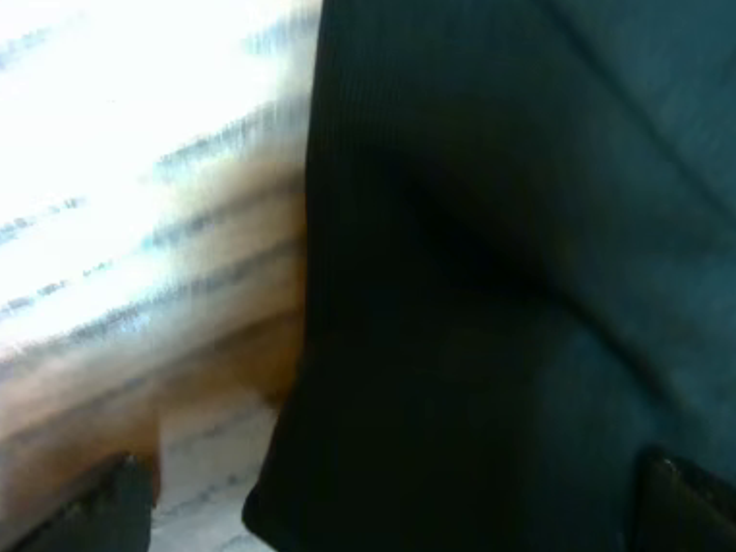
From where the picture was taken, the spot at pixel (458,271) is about 9.9 centimetres away.
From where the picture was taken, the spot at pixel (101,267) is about 9.7 centimetres away.
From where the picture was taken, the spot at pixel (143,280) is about 9.8 centimetres away.
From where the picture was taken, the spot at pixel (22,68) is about 9.1 centimetres away.
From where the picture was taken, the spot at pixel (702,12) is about 9.5 centimetres away.
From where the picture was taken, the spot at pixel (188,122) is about 9.5 centimetres away.
